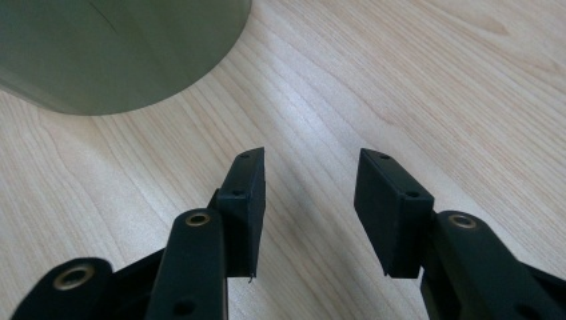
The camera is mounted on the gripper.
The camera's distance to the bucket near x=120, y=46 comes out to 11.5 cm.
Between the surface at x=262, y=82 and the surface at x=367, y=256, the one closer to the camera is the surface at x=367, y=256.
From the lens, the surface at x=70, y=139 is about 15.0 cm away.
When the surface at x=530, y=115 and the surface at x=208, y=215 are compared by camera distance, the farther is the surface at x=530, y=115.
Of the pair the surface at x=280, y=39 and the surface at x=315, y=210, the one farther out is the surface at x=280, y=39.
The real-world distance between the bucket near x=120, y=46 and the surface at x=315, y=210 is approximately 10.8 cm.
